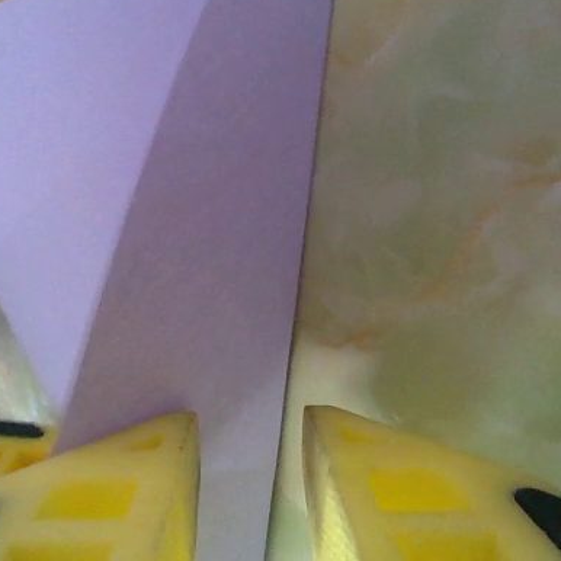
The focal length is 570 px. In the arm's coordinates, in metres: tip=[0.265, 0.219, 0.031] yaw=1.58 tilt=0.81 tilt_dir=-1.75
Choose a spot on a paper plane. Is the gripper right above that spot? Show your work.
Paper plane: pixel (207, 212)
Where the gripper would land: (321, 386)
Error right in the picture ≈ -0.016 m
Error up in the picture ≈ 0.033 m
Picture right, in the arm's axes = (cos(yaw), sin(yaw)) = (cos(1.58), sin(1.58)) = (-0.009, 1.000)
Picture up, in the arm's axes = (-sin(yaw), cos(yaw)) = (-1.000, -0.009)
Move = error right × picture right + error up × picture up = -0.016 × (-0.009, 1.000) + 0.033 × (-1.000, -0.009) = (-0.033, -0.016) m
Goal = tip + move = (0.265, 0.219) + (-0.033, -0.016) = (0.232, 0.203) m
Distance to move = √((-0.033)² + (-0.016)²) = 0.037 m
Lined up (within 0.02 m)? 0.037 ≥ 0.02, so no
